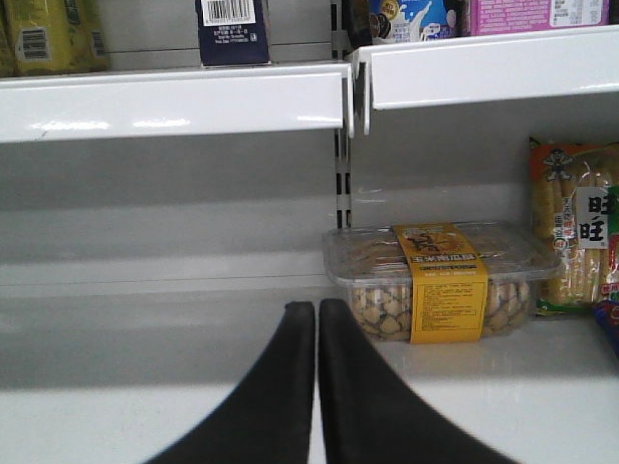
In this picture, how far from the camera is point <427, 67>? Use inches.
9.2 in
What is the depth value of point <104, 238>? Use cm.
66.9 cm
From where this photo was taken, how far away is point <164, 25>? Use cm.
57.0 cm
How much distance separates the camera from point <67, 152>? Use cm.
62.9 cm
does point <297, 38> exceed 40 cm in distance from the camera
yep
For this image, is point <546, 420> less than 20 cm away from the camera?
nope
